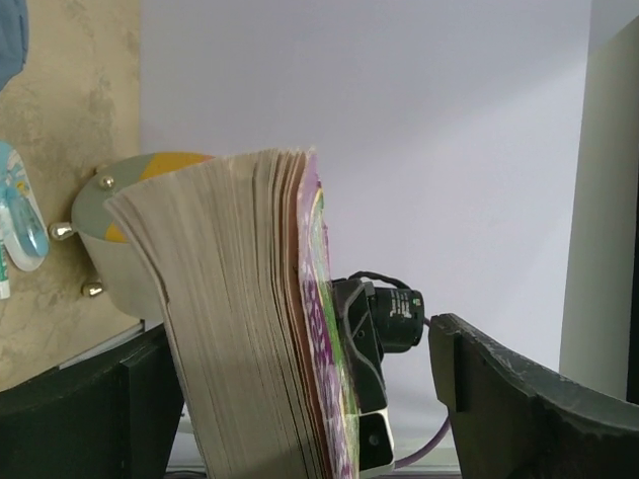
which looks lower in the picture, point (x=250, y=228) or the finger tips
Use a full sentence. The finger tips are lower in the picture.
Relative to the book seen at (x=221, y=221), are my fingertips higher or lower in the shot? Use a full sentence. In the shot, the fingertips appear lower than the book seen at (x=221, y=221).
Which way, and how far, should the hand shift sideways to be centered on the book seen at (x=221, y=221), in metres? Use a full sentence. The horizontal offset in the image from the tool tip to the book seen at (x=221, y=221) is 0.023 metres left.
